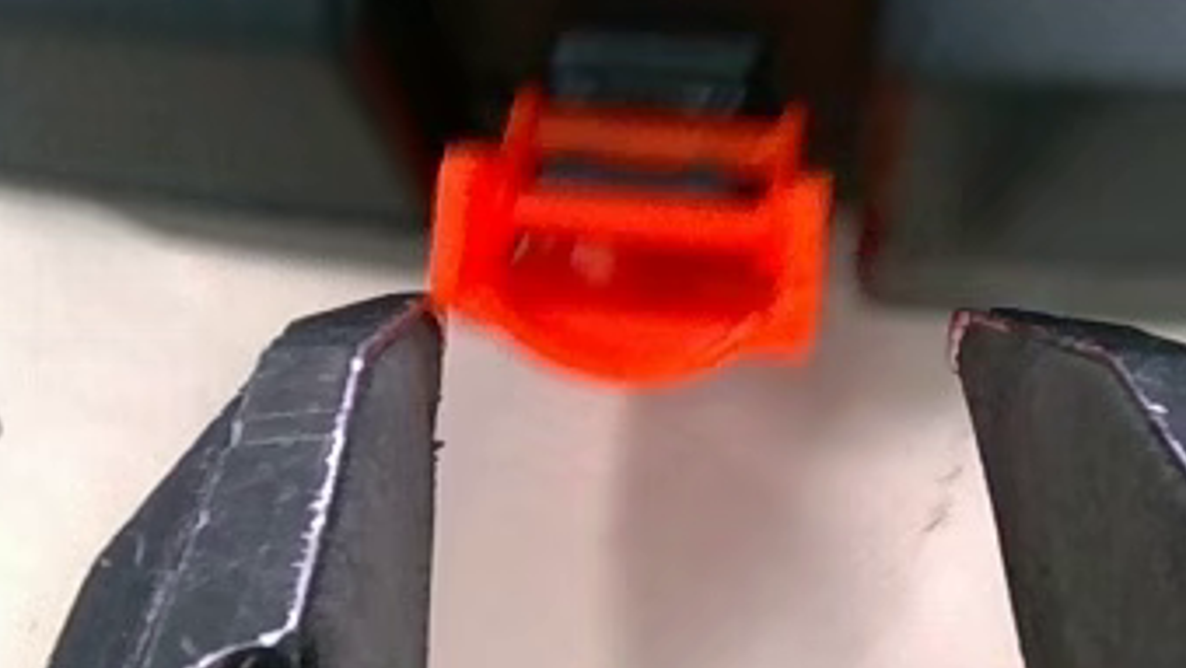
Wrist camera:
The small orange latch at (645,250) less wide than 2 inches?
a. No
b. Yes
b
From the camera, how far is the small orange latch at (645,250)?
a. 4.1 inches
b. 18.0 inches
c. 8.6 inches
a
